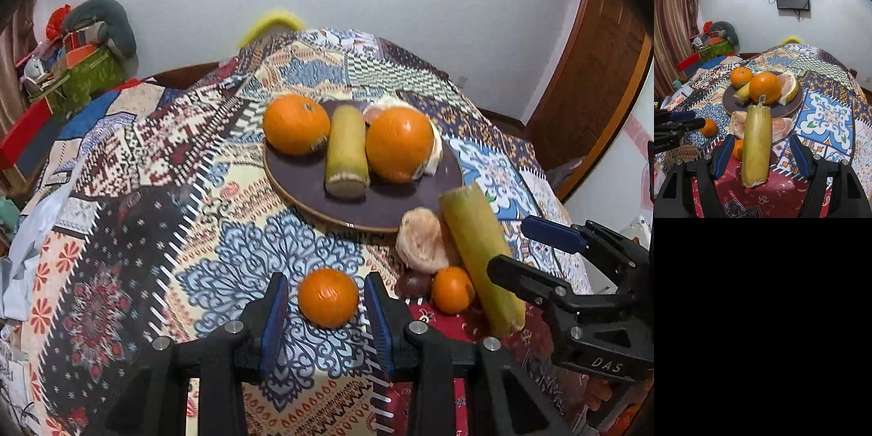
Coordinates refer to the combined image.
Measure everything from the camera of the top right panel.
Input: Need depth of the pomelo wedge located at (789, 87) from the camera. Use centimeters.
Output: about 21.5 cm
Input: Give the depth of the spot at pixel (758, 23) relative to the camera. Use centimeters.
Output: about 107.5 cm
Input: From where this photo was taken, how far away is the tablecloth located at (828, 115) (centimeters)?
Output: about 18.0 cm
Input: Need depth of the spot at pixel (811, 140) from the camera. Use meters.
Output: about 0.152 m
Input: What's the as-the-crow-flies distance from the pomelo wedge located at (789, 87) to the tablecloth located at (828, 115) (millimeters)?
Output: about 102 mm
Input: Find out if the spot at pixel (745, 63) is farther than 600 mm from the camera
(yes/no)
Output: no
